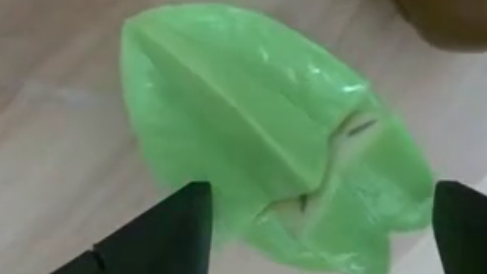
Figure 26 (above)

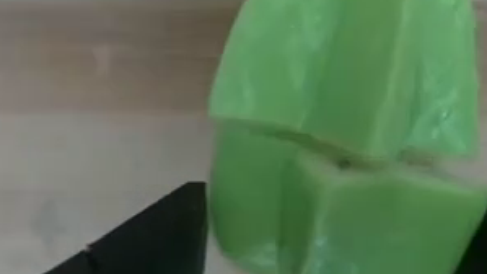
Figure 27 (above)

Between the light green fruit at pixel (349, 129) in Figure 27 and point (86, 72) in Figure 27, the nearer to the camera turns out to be the light green fruit at pixel (349, 129) in Figure 27.
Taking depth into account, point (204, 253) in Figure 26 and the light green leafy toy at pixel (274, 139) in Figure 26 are 28 millimeters apart.
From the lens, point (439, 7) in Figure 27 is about 86 millimeters away.
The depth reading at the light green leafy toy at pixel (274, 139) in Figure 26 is 111 millimeters.
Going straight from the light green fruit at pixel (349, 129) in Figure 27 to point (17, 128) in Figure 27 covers 77 millimeters.
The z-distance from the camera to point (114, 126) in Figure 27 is 121 millimeters.
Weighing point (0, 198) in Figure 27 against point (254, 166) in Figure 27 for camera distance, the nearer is point (254, 166) in Figure 27.
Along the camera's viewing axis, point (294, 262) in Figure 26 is 124 millimeters out.
